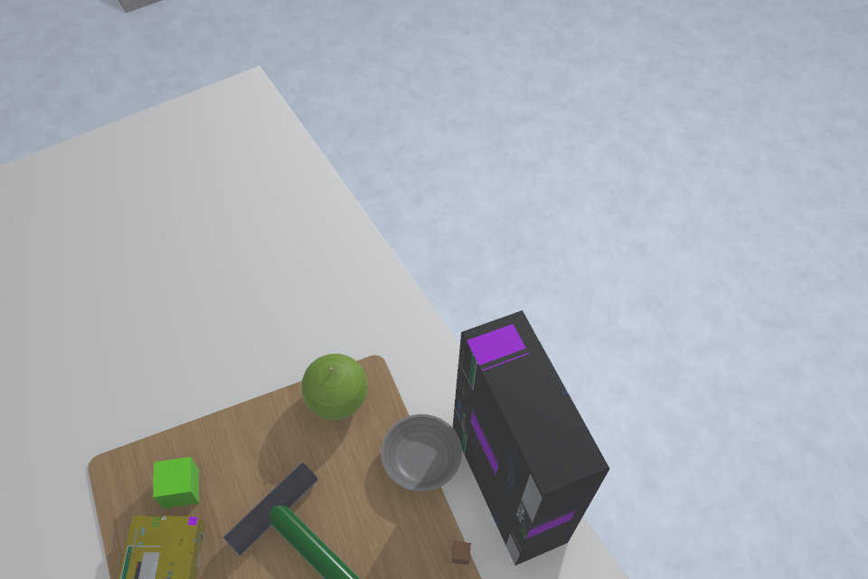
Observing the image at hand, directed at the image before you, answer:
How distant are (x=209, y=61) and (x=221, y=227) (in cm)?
163.6

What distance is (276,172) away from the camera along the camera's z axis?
1133 mm

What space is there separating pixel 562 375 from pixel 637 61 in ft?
3.823

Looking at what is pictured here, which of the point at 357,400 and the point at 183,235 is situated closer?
the point at 357,400

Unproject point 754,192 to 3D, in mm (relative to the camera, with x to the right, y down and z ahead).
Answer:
(906, -275, 2281)

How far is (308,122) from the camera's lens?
2.397m

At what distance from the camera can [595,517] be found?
5.810 feet

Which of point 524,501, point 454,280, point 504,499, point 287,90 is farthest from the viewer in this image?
point 287,90

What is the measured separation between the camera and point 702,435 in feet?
6.167

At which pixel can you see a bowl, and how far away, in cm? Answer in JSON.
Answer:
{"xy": [421, 452], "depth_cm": 90.6}

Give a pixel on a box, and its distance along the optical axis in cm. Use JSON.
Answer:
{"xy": [523, 437], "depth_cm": 68.5}

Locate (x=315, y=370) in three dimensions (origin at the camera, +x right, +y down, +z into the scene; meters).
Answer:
(-0.131, 0.089, 0.892)

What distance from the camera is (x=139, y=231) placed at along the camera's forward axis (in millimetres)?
1074

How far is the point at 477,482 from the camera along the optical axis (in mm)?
890

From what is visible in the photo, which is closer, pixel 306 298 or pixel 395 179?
pixel 306 298

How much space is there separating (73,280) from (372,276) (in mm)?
381

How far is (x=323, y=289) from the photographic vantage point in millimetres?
1029

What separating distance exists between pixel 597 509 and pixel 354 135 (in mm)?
1259

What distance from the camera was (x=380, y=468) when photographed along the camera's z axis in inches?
35.42
